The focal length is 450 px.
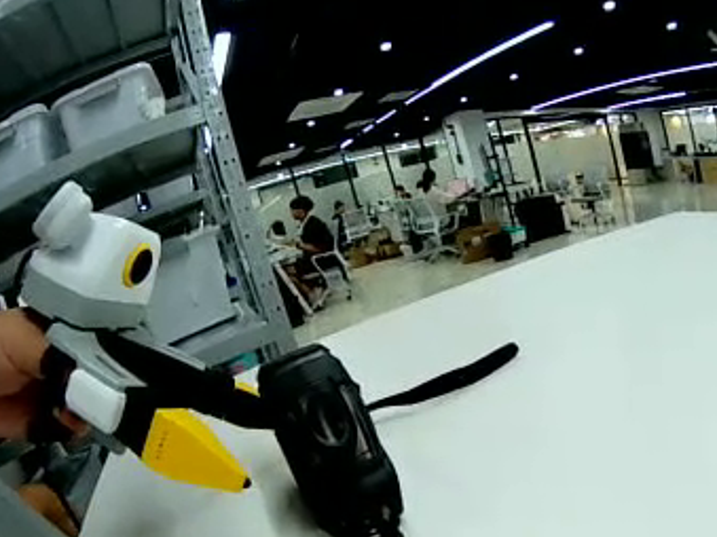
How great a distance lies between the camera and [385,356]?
442 mm

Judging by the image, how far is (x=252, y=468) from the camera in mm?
289

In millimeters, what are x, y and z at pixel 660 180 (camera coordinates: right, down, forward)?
(4113, -1480, 5182)

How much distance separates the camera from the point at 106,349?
23.9 cm

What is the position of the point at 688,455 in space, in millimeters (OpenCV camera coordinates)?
(160, 82, 159)

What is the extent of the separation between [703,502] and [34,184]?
116.1 centimetres

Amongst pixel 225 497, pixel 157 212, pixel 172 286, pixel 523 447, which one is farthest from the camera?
pixel 157 212

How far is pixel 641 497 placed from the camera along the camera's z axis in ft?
0.483

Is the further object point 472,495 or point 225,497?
point 225,497

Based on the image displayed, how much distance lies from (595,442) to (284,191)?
6058 mm

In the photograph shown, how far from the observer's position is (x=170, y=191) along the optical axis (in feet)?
7.137

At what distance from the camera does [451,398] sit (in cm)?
30.6

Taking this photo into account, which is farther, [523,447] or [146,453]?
[523,447]

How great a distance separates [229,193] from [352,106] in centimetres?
537.0

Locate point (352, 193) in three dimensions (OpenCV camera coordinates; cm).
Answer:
(-9.6, -104.1, 612.1)

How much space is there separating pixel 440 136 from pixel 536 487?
20.851 ft

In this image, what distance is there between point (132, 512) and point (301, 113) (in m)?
5.837

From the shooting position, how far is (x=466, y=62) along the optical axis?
16.935 feet

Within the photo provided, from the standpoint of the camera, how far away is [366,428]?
0.643 feet

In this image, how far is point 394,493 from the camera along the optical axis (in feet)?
0.606

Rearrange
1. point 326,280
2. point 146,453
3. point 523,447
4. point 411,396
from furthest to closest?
1. point 326,280
2. point 411,396
3. point 523,447
4. point 146,453

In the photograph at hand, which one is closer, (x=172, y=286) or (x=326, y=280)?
(x=172, y=286)

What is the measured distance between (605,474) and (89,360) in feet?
0.851
